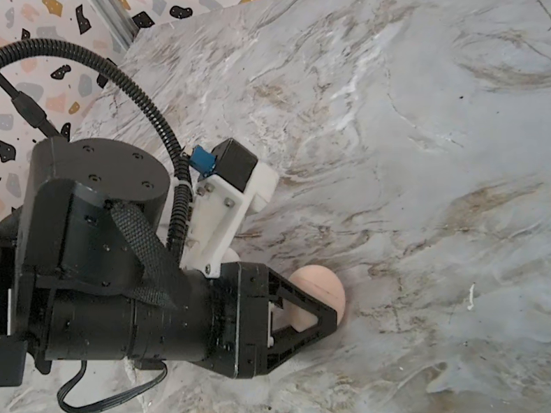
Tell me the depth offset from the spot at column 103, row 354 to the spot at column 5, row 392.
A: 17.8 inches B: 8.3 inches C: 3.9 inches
B

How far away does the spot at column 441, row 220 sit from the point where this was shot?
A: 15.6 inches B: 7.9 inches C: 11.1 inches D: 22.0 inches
A

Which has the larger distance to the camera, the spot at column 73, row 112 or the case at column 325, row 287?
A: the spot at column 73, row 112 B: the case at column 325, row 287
A

